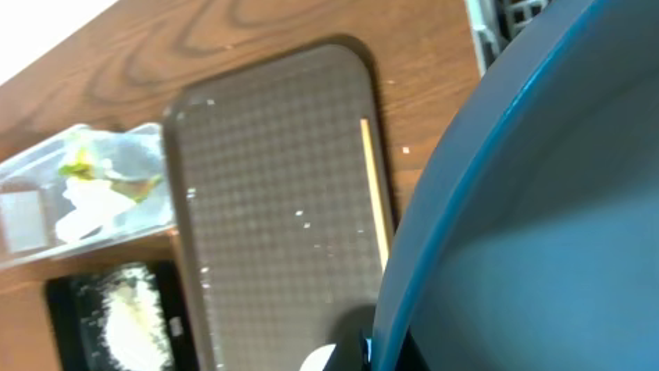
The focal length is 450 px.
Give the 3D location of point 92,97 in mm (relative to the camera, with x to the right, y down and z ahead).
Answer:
(-346, -128, 693)

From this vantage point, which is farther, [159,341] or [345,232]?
[159,341]

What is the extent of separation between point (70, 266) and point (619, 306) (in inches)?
32.16

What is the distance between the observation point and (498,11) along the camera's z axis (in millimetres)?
355

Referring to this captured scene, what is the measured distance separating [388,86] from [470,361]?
352 millimetres

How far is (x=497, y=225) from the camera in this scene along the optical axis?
0.358ft

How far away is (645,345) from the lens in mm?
127

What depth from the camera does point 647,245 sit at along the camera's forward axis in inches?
4.69

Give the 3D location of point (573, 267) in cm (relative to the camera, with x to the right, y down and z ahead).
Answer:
(6.7, 2.3, 11.8)

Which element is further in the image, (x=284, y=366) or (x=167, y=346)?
(x=167, y=346)

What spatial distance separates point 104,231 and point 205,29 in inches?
11.60

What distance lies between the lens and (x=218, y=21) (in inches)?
21.60

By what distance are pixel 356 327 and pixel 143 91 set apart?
42.2 cm

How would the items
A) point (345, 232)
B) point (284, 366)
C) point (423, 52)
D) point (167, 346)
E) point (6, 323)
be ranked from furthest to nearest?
1. point (6, 323)
2. point (167, 346)
3. point (284, 366)
4. point (345, 232)
5. point (423, 52)

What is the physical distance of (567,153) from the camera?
0.107 m

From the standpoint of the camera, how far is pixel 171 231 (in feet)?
2.041

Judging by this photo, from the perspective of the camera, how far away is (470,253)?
109 mm

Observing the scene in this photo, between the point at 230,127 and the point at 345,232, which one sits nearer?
the point at 345,232

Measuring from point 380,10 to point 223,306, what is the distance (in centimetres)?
40.0

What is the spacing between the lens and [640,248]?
0.119m

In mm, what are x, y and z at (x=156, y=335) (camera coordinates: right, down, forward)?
(-244, 214, 655)

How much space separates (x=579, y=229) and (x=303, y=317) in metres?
0.434

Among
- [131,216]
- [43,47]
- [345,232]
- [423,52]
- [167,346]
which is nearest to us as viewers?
[423,52]
